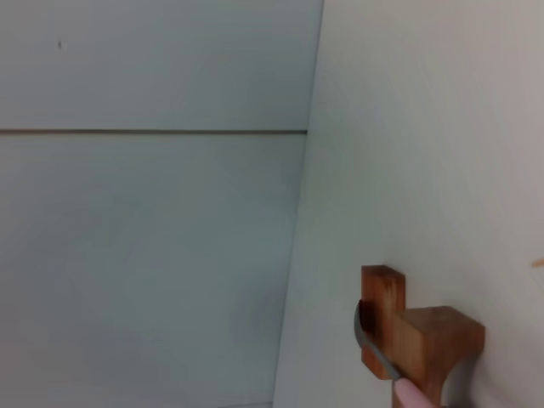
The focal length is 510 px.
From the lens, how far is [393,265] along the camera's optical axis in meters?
0.312

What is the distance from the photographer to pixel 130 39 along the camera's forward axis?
1.446 feet

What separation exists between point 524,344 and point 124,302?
1.450ft

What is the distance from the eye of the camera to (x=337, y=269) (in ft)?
1.377

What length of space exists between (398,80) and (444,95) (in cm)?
5.6

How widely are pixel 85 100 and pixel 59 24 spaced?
6.5cm

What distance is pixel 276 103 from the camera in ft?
1.613

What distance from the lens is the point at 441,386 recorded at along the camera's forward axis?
0.217 metres

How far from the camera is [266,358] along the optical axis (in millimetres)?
643

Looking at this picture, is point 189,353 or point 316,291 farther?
point 189,353

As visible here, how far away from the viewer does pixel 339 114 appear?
1.352ft

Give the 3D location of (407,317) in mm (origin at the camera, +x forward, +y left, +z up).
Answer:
(233, -59, -51)

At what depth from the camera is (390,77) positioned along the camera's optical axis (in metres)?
0.315

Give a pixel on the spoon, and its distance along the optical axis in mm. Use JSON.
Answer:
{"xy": [376, 350], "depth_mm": 278}

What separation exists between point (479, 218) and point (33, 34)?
1.241 feet

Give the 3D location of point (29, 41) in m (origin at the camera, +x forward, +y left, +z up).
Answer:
(0.426, 0.204, 0.134)

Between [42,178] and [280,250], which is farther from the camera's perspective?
[280,250]

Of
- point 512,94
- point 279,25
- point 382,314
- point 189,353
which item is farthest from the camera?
point 189,353
